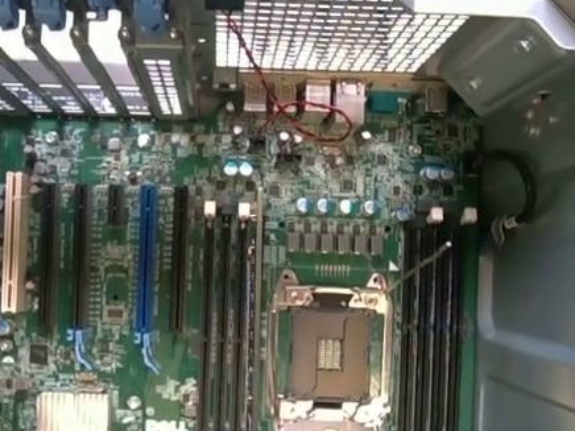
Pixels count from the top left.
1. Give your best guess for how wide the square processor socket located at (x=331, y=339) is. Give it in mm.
49 mm
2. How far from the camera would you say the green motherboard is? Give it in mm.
326 mm
